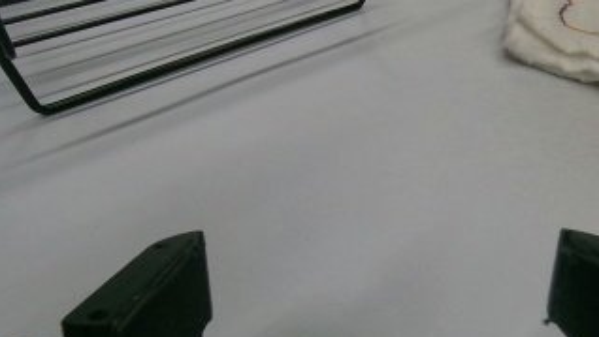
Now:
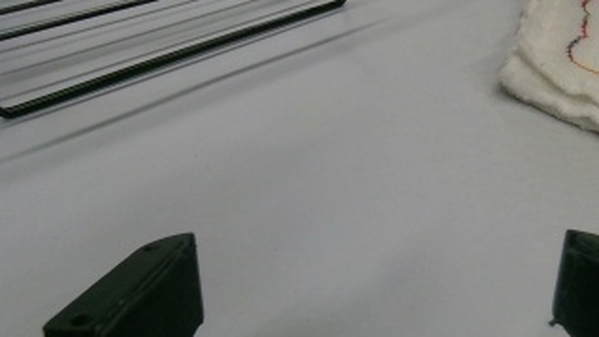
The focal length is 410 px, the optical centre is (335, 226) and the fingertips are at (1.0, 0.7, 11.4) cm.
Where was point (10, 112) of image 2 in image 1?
[48, 108]
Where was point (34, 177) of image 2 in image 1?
[72, 171]
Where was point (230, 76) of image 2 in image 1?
[253, 76]
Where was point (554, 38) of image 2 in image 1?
[546, 6]
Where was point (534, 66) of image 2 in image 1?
[535, 32]
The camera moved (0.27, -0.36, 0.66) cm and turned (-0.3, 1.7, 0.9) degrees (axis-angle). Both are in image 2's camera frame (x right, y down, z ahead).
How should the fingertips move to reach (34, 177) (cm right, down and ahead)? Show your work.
Same point in image 1: (72, 171)
Lens distortion: small
Corrected for the turn = (72, 171) rotated by (0.3, -1.7, -0.9) degrees = (53, 172)
Parallax in x = 53 - 34 = 19 px
Pixels from centre = 53 - 335 = -282 px
Depth = (focal length · move right - pixels from centre · move ahead) / parallax = (410 · 0.27 - (-282) · 0.66) / 19 = (110.7 - (-186.12)) / 19 = 296.82 / 19 = 15.6 cm
Right of the camera ≈ -11.6 cm
Down from the camera ≈ -1.9 cm
Offset = (right, down, depth) - fingertips = (-11.6, -1.9, 15.6) - (1.0, 0.7, 11.4) = (-12.6, -2.6, 4.2) cm
Between the fingers? no
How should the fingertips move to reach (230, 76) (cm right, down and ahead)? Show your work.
Same point in image 1: (253, 76)
Lens distortion: small
Corrected for the turn = (253, 76) rotated by (0.3, -1.7, -0.9) degrees = (238, 74)
Parallax in x = 238 - 230 = 8 px, too small to triangulate
Estimated depth ≈ 21.0 cm
Right of the camera = (x - centre x) · depth / focal length = (230 - 335) · 21.0 / 410 = -5.4 cm
Down from the camera = (y - centre y) · depth / focal length = (76 - 226) · 21.0 / 410 = -7.7 cm
Offset = (right, down, depth) - fingertips = (-5.4, -7.7, 21.0) - (1.0, 0.7, 11.4) = (-6.4, -8.4, 9.6) cm
Between the fingers? no
